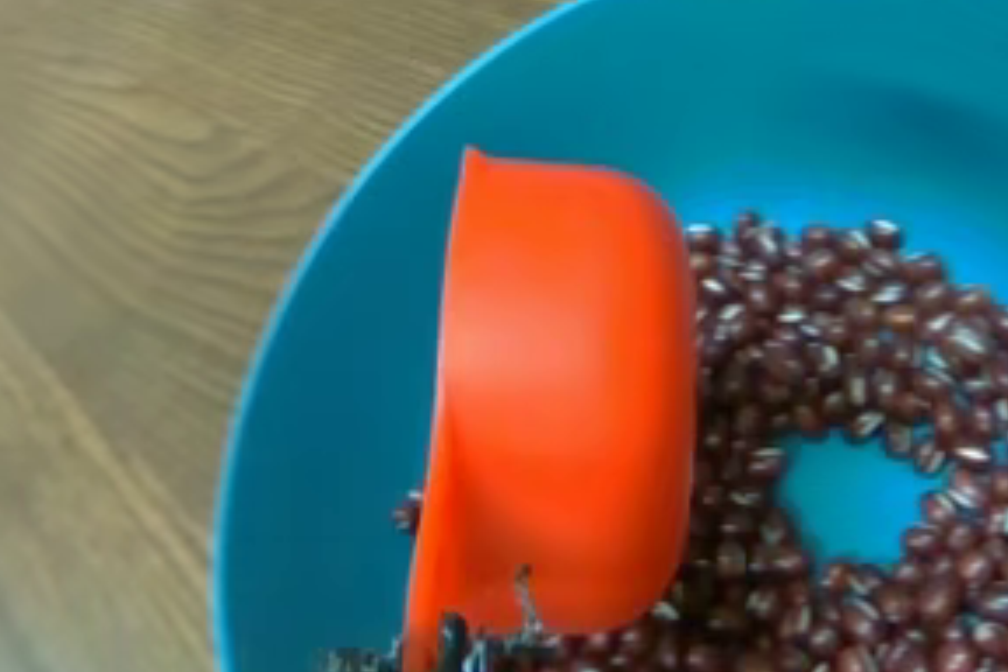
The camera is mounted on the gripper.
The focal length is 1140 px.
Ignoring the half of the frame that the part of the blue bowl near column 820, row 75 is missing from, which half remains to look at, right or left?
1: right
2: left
1

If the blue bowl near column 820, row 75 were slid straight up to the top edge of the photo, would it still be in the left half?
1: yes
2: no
2

